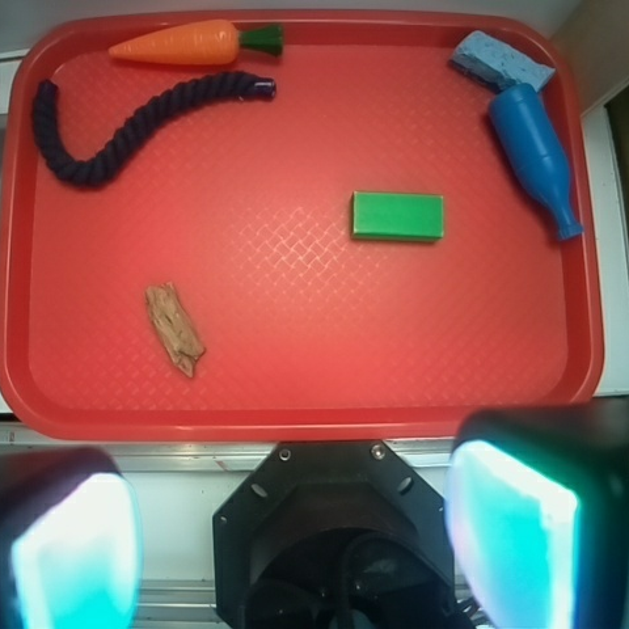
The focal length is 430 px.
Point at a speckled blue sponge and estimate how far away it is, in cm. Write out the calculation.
Position in the image: (499, 59)
Endpoints: (491, 84), (511, 48)
Size in the image = sqrt((511 - 491)^2 + (84 - 48)^2) = 41 px
Actual size: about 2.9 cm
Depth = focal length * actual size / size in the image = 430 * 2.9 / 41 = 30.4 cm
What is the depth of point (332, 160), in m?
0.309
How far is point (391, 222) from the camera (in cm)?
28.9
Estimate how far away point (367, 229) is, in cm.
28.9
